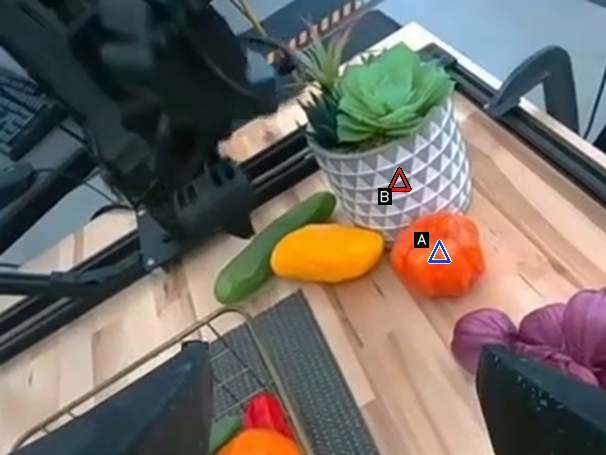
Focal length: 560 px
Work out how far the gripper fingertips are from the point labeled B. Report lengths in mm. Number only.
383
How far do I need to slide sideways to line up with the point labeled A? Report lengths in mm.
right by 104
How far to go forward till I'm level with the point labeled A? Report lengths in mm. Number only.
338
